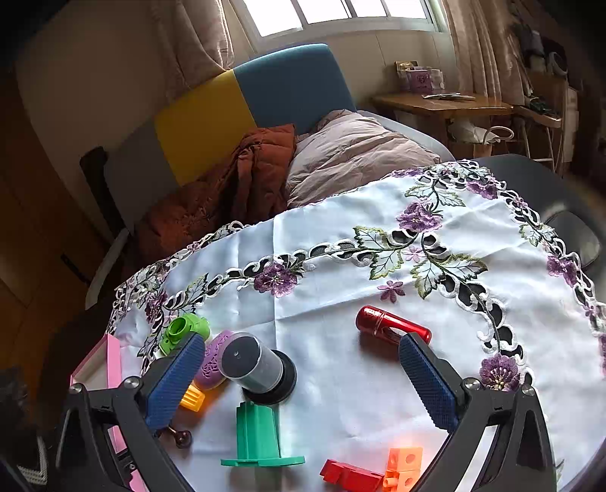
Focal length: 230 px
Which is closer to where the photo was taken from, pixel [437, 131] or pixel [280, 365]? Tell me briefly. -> Pixel [280, 365], by the look of it.
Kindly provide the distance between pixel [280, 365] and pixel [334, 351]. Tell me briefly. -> Around 5.4 cm.
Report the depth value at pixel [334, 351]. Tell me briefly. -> It's roughly 21.3 cm from the lens.
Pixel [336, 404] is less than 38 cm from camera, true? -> Yes
